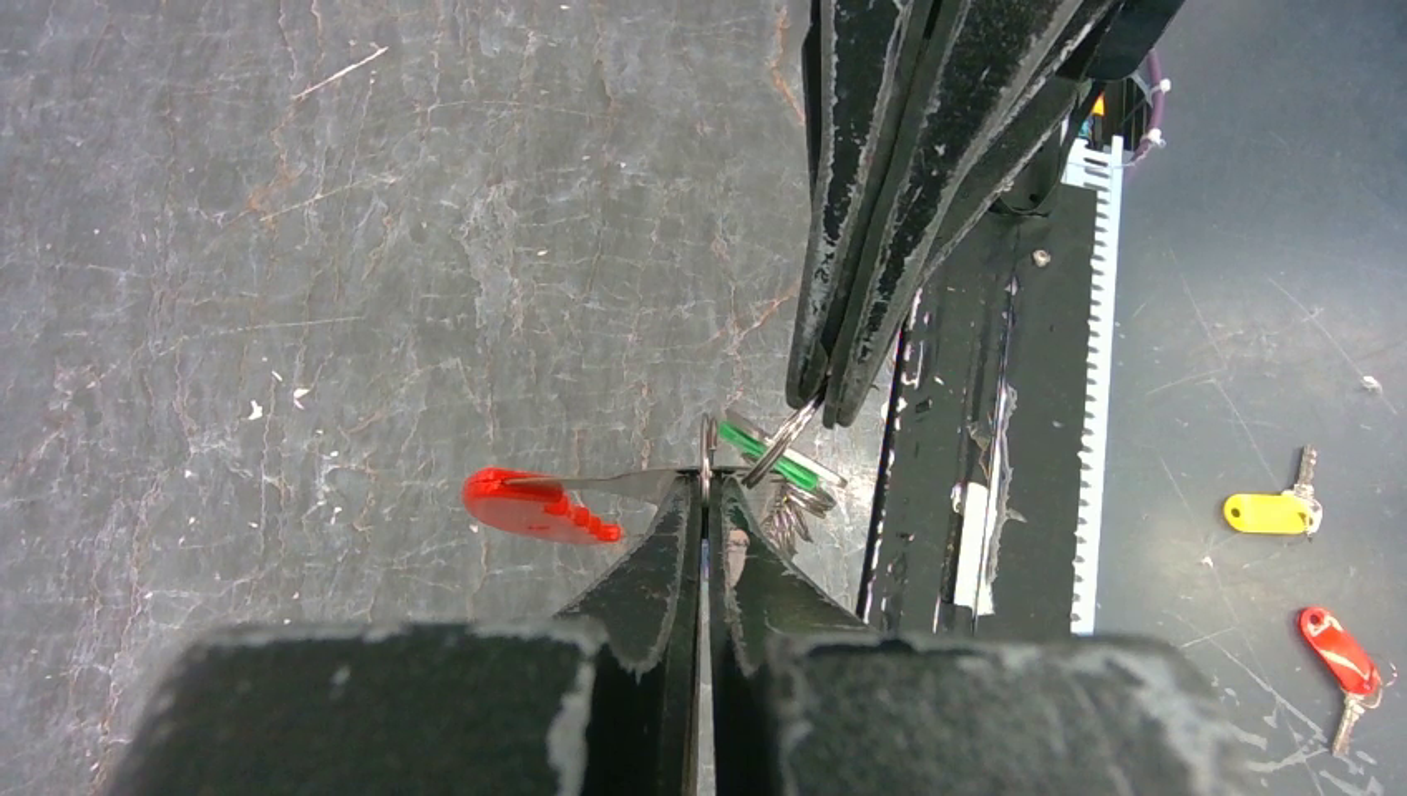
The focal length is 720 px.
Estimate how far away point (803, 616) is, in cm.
7.9
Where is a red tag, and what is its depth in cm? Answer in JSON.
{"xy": [1351, 664], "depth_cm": 39.1}
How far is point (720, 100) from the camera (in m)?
0.48
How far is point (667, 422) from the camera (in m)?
0.41
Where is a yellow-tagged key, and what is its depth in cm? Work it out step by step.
Pixel: (1258, 513)
Opposite edges: (1223, 513), (1311, 513)
Span in the image = 1311 - 1223 = 88 px
True span ~ 5.0 cm
Depth = focal length * true span / span in the image = 720 * 5.0 / 88 = 40.9 cm
